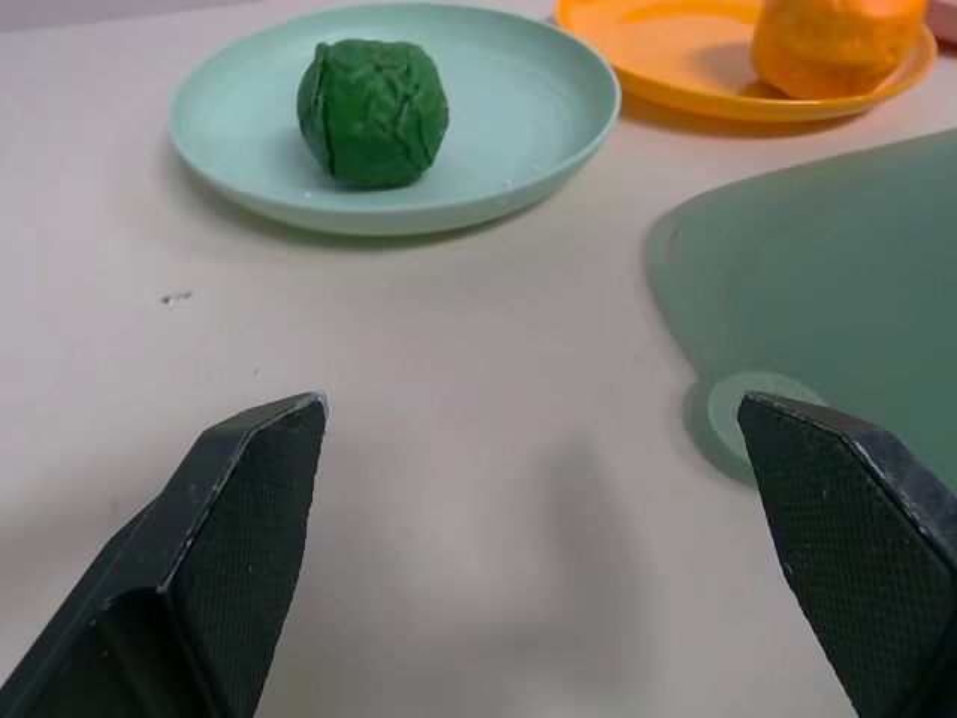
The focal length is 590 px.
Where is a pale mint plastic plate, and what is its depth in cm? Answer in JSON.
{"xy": [533, 96], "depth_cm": 29.2}
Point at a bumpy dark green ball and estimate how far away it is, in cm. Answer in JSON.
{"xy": [370, 103], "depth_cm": 21.8}
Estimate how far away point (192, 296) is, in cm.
20.5
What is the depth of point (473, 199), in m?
0.211
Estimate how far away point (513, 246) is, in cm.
22.3
